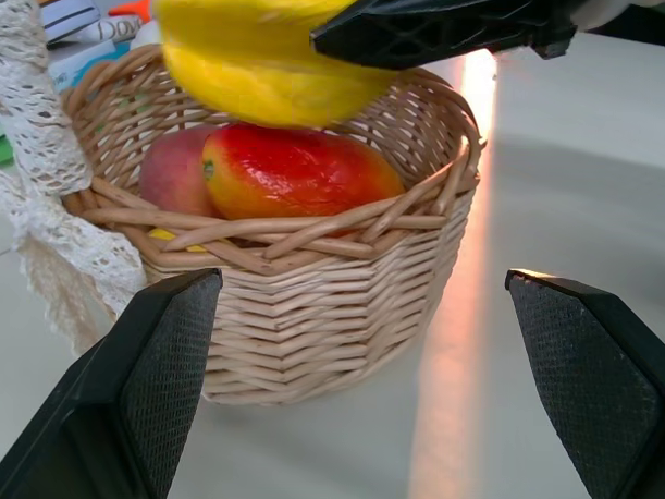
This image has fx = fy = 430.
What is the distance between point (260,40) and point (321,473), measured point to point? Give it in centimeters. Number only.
16.8
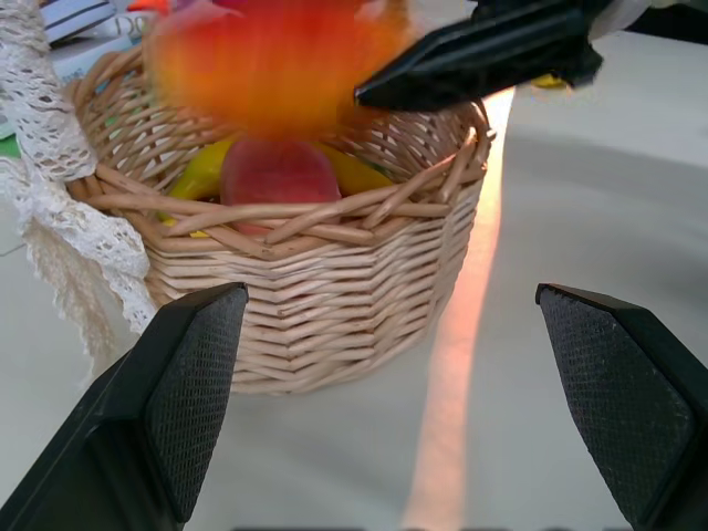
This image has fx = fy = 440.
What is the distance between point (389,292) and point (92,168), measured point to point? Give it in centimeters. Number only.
11.6
